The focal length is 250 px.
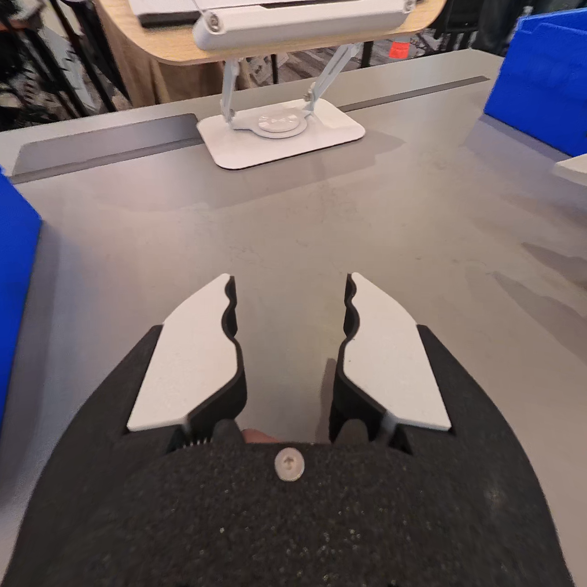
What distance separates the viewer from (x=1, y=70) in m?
1.601

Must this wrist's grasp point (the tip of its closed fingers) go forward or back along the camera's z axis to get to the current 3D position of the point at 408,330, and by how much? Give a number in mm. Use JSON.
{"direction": "back", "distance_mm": 55}

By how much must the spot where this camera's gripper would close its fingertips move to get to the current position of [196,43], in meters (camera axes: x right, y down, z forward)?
(-0.081, -0.202, 0.065)

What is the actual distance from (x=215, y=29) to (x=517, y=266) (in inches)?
12.81

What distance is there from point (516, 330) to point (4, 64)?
9.430 feet

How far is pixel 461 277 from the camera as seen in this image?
0.217 m

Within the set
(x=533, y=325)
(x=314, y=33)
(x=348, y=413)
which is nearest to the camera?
(x=348, y=413)

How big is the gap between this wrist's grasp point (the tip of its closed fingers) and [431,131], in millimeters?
383

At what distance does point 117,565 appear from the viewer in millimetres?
38

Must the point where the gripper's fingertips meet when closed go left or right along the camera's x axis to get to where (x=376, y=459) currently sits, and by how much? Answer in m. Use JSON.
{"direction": "right", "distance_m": 0.018}

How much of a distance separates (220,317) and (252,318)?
0.104m

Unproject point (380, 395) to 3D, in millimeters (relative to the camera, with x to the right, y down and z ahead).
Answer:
(23, 27, 66)

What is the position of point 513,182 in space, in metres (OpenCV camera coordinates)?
(0.260, -0.131, 0.292)

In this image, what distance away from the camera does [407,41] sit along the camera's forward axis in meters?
1.340

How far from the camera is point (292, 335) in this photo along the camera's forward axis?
189 millimetres

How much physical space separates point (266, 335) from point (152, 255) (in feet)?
0.471

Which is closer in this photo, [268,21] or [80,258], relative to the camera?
[268,21]

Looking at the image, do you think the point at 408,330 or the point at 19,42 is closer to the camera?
the point at 408,330

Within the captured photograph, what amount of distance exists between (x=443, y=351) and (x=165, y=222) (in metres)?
0.280

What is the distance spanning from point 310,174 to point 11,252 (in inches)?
11.91

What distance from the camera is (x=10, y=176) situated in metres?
0.320

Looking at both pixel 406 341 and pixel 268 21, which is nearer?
pixel 406 341

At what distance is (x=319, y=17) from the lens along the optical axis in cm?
21.4

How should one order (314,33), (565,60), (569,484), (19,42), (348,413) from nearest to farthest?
1. (348,413)
2. (569,484)
3. (314,33)
4. (565,60)
5. (19,42)

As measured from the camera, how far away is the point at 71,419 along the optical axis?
15.9cm

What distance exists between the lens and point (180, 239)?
9.83 inches

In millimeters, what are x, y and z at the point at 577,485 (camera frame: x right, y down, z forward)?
(157, 106, 136)
